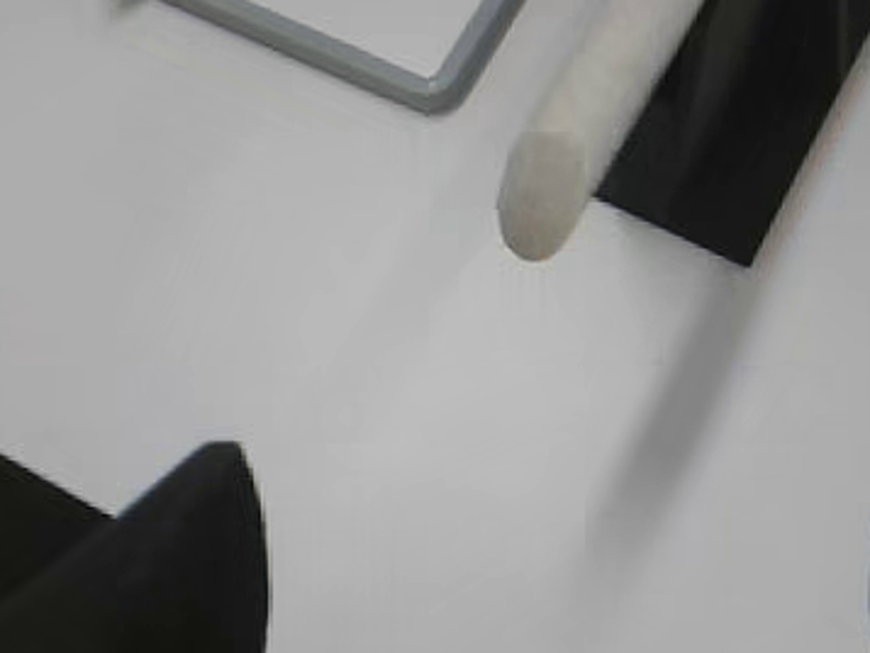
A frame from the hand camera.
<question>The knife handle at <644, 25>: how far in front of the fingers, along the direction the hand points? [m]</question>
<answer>0.151 metres</answer>
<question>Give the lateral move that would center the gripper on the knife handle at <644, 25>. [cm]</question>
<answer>1.7 centimetres right</answer>
